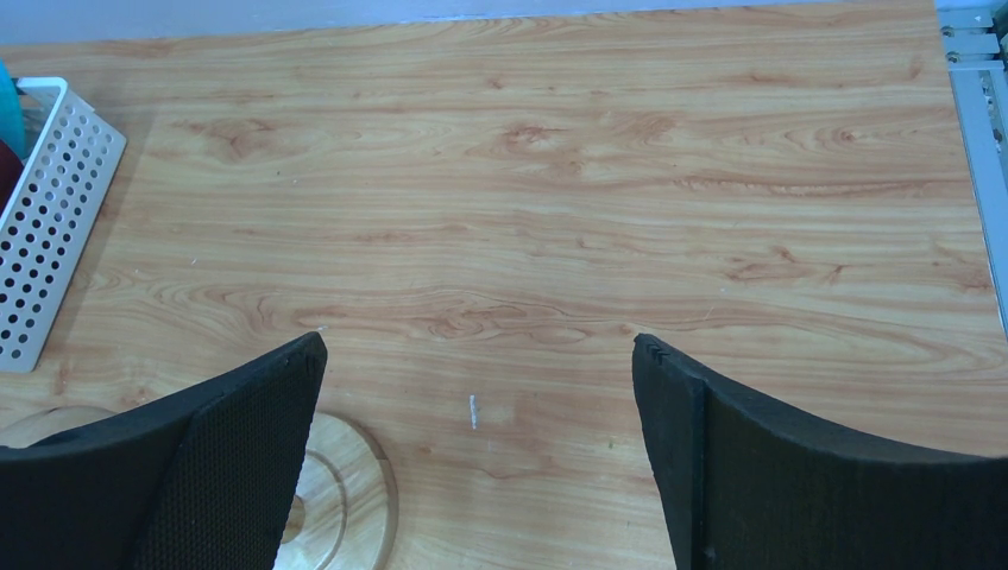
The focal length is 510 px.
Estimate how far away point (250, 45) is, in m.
0.595
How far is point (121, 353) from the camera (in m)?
0.478
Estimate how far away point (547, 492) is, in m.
0.373
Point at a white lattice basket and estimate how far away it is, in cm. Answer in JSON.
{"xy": [46, 220], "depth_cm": 48.9}
